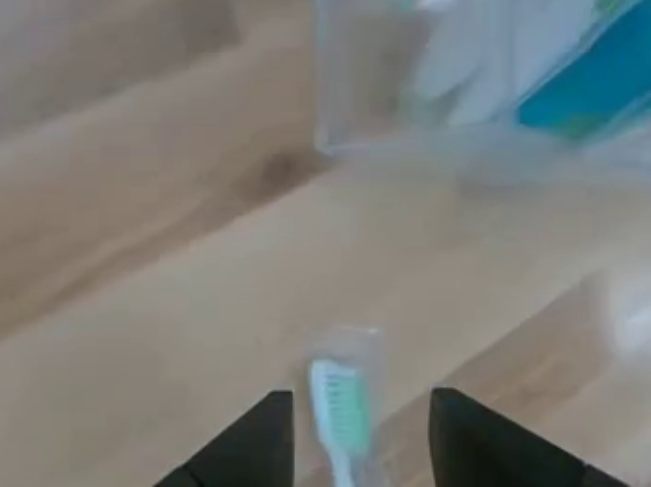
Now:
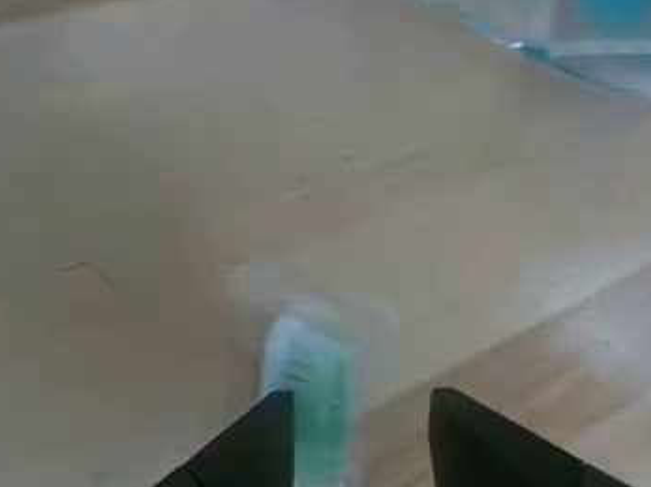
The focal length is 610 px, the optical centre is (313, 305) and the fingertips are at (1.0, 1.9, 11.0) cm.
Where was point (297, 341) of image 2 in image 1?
[328, 373]
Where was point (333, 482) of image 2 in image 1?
[377, 455]
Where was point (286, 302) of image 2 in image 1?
[318, 349]
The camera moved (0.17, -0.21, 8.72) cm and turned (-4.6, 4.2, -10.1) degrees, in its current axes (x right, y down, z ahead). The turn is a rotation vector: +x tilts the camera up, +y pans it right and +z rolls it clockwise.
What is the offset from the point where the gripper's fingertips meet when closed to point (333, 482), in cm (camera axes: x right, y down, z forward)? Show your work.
In image 1: (377, 455)
Lens distortion: small
With the camera's turn undone = (377, 455) rotated by (4.6, -4.2, 10.1) degrees = (309, 409)
Parallax in y = 409 − 482 = -73 px
Pixels from centre = 409 − 305 = 104 px
Depth = (focal length × move down − pixels from centre × move ahead) / parallax = (610 × (-0.21) − 104 × 8.72) / (-73) = (-128.1 − 906.88) / (-73) = -1034.98 / (-73) = 14.2 cm
Right of the camera = (x − centre x) × depth / focal length = (333 − 313) × 14.2 / 610 = 0.5 cm
Down from the camera = (y − centre y) × depth / focal length = (482 − 305) × 14.2 / 610 = 4.1 cm
From the fingertips = (right, down, depth) − fingertips = (0.5, 4.1, 14.2) − (1.0, 1.9, 11.0) = (-0.5, 2.2, 3.2) cm
Would the fingertips close on that exact spot? no
